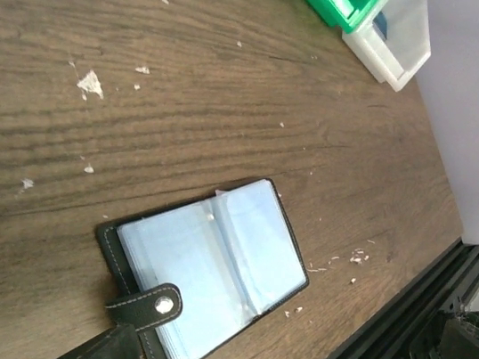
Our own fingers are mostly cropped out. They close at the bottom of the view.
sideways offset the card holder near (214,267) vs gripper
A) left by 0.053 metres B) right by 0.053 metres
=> A)
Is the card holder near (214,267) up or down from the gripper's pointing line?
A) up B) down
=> B)
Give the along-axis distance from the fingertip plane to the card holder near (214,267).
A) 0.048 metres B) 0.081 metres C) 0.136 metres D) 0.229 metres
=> C)
